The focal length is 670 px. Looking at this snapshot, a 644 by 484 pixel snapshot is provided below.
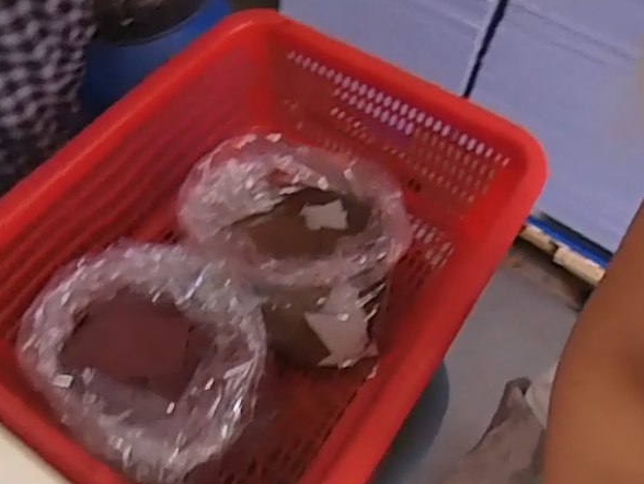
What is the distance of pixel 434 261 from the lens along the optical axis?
0.681 meters

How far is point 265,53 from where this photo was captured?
704mm

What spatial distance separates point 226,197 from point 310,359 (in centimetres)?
17.2

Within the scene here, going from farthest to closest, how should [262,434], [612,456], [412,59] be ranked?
[412,59] → [262,434] → [612,456]

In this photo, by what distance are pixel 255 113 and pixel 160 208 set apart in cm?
14.7

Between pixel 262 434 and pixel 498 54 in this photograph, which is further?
pixel 498 54

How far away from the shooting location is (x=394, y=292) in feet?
2.177

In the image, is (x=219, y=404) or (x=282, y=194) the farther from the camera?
(x=282, y=194)

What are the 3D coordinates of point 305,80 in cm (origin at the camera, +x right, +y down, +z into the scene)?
(-1.8, -17.7, 73.0)

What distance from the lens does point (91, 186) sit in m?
0.618

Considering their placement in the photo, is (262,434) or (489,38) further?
(489,38)

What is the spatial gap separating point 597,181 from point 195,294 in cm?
85.7

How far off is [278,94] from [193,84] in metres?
0.096

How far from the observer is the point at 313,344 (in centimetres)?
60.8

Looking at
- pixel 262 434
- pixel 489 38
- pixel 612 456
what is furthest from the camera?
pixel 489 38

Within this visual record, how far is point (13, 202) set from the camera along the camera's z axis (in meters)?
0.565

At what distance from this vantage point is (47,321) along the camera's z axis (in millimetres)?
553

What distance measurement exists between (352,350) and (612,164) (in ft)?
2.522

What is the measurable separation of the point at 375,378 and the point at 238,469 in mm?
141

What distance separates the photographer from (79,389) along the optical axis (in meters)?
0.514

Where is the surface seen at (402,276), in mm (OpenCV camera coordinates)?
(82, 35, 673)

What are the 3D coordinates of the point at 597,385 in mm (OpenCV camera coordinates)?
(137, 71, 329)

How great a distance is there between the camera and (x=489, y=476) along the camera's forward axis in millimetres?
439
